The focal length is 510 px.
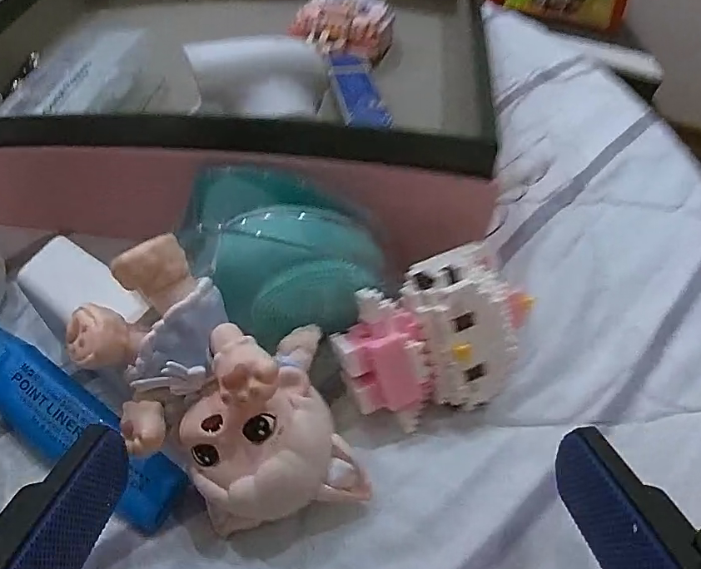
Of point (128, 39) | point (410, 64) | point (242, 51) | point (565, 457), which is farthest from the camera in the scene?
point (410, 64)

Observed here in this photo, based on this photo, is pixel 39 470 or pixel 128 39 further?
pixel 128 39

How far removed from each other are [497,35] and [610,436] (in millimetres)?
250

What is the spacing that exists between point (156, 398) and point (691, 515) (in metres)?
0.161

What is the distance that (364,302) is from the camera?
0.139 metres

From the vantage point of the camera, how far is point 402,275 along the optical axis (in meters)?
0.175

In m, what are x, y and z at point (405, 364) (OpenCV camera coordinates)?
(0.015, 0.021, 0.133)

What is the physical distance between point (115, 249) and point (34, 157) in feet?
0.161

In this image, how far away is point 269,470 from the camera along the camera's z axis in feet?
0.367

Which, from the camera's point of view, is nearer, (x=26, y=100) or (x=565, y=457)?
(x=565, y=457)

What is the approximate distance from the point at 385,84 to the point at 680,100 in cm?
153.2

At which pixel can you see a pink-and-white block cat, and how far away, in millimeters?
[441, 341], 133 millimeters

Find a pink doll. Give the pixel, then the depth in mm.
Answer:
(250, 432), 113 mm

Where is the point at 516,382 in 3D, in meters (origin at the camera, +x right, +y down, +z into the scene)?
(0.052, 0.030, 0.153)

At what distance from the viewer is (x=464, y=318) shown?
0.134 m

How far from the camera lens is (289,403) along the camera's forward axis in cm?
11.7

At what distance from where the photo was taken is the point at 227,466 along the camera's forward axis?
0.368ft

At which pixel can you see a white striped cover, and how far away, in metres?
(516, 549), 0.123 metres

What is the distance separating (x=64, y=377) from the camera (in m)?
0.142

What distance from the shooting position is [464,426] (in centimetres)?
14.5
